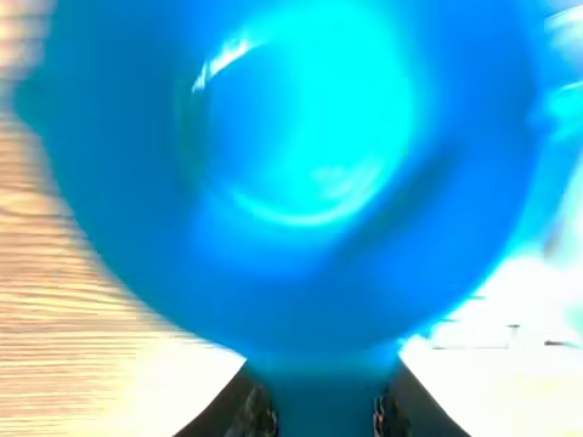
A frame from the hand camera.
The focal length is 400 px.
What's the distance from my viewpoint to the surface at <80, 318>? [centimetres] 22.2 cm.
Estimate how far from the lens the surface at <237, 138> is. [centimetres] 19.4 cm.
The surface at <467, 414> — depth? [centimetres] 27.5 cm.
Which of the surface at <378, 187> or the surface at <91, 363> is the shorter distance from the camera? The surface at <378, 187>.
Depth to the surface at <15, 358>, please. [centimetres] 22.7 cm.
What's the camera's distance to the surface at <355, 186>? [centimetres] 20.3 cm.
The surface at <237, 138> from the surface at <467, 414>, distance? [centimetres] 25.1 cm.
